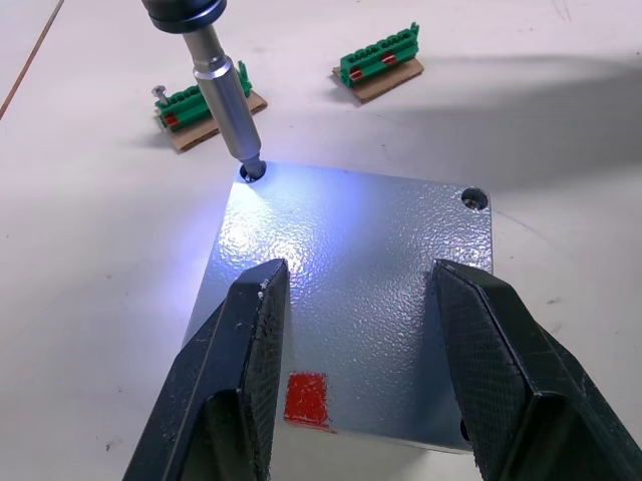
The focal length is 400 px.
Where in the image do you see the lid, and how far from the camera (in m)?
(350, 301), 0.101 m

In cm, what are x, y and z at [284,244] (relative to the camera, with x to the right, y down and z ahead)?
(-1.1, 0.1, 10.9)

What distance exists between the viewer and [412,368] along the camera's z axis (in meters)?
0.093

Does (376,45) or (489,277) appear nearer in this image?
(489,277)

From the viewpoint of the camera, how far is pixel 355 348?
95 millimetres

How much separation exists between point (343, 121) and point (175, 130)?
85 mm

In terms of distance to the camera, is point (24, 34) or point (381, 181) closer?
point (381, 181)

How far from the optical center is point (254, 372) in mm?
64

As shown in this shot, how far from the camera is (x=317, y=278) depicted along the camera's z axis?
0.104 meters

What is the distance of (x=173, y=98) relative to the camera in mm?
188

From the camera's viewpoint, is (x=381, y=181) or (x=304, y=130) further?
(x=304, y=130)

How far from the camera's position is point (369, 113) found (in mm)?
207

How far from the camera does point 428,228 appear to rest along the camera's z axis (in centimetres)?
11.0

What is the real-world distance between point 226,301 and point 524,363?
2.02 inches

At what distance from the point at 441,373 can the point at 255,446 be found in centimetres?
4.8

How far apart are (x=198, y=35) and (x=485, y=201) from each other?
86 millimetres

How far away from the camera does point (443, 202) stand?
0.114m

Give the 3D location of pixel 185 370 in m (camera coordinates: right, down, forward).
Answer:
(-0.022, 0.021, 0.062)
